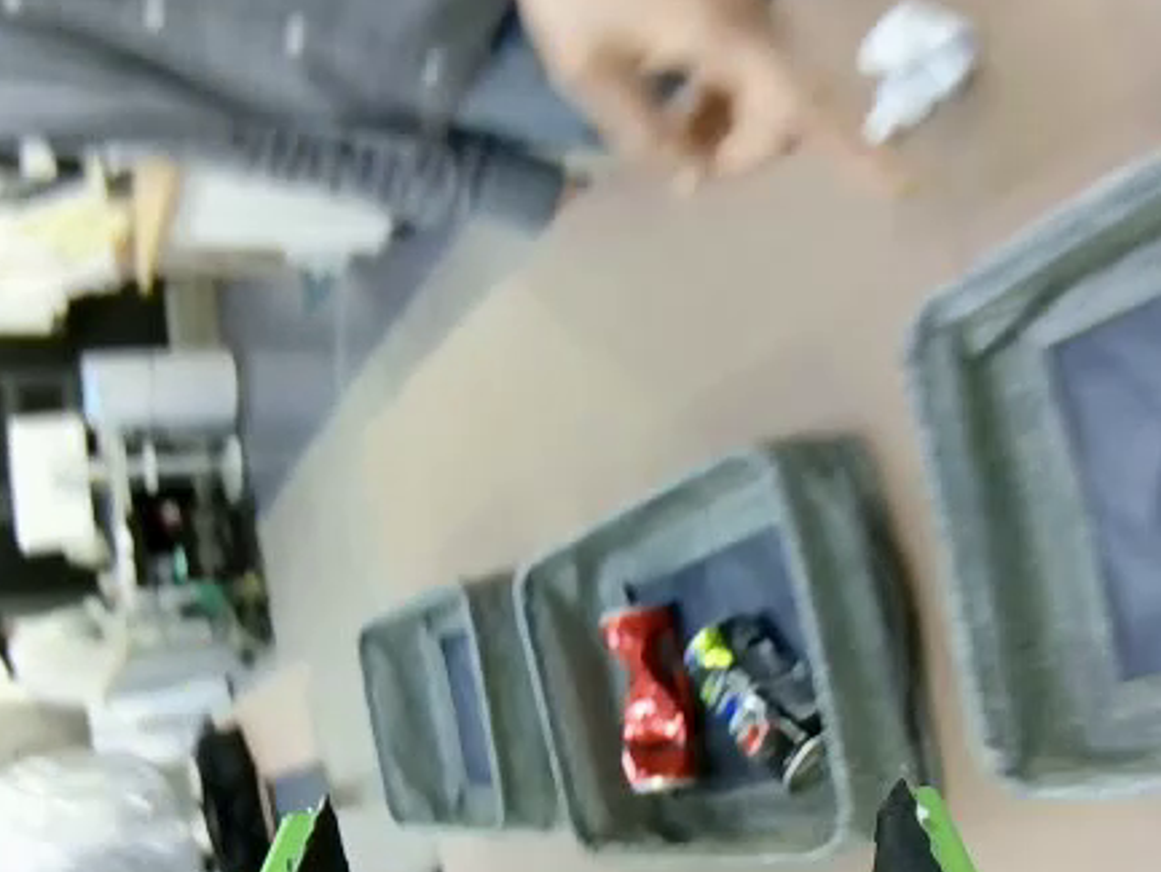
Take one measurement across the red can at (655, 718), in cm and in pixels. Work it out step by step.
Real span ≈ 12.6 cm
Endpoints: (638, 606), (667, 789)
Span in pixels = √((667 - 638)² + (789 - 606)²) = 185 px
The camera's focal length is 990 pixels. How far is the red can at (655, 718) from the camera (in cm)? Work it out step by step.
Depth = focal length × real span / span in pixels = 990 × 12.6 / 185 = 67.4 cm
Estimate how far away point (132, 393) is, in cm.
522.3
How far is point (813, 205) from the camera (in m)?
0.54
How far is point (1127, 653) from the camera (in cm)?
38.6
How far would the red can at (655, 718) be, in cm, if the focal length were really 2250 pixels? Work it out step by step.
Depth = focal length × real span / span in pixels = 2250 × 12.6 / 185 = 153.2 cm
